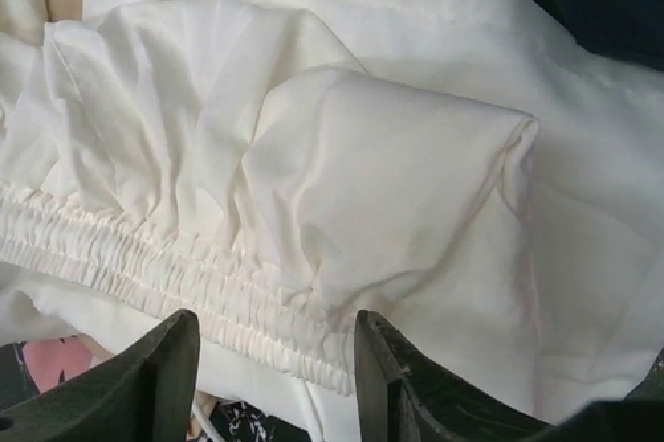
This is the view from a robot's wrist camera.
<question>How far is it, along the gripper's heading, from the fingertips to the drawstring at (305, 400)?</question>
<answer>around 44 mm</answer>
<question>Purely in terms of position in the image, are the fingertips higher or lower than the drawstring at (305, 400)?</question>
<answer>higher</answer>
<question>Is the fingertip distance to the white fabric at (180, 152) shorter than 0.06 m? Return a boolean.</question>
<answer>false</answer>
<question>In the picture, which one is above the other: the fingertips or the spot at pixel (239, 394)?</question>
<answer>the fingertips</answer>
